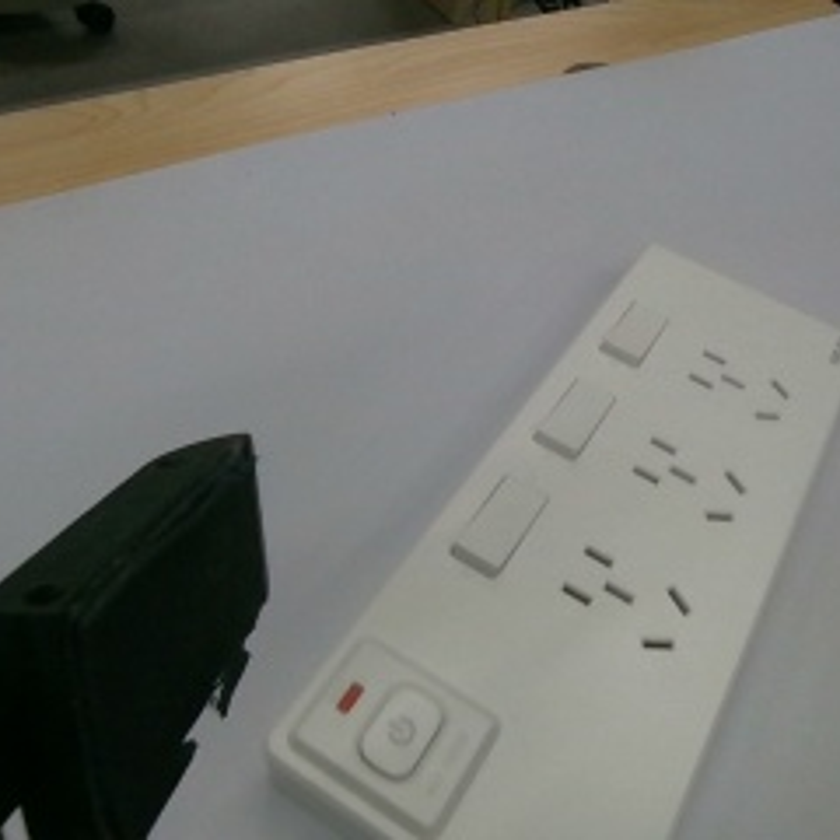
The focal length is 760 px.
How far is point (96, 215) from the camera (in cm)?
28.7
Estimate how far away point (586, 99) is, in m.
0.382
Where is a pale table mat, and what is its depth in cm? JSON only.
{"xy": [33, 351], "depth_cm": 24.6}
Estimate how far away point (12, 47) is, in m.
1.413
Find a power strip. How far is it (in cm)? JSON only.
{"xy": [593, 526], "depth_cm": 20.5}
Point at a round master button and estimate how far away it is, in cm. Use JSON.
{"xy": [397, 733], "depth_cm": 16.5}
